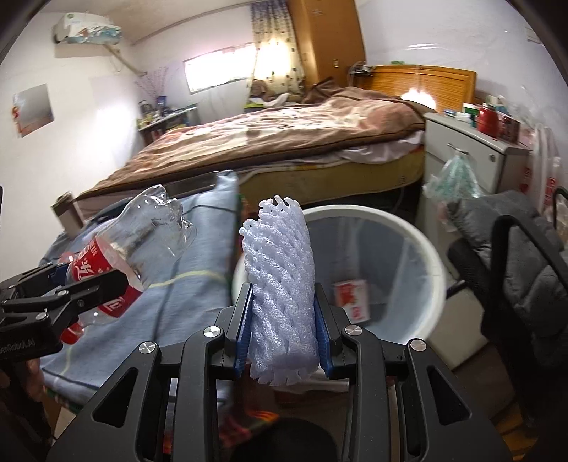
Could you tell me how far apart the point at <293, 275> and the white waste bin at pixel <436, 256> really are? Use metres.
0.210
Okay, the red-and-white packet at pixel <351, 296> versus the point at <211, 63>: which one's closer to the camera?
red-and-white packet at pixel <351, 296>
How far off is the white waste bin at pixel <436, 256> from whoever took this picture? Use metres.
0.209
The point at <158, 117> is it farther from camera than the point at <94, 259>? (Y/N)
Y
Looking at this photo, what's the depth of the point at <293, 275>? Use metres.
0.099
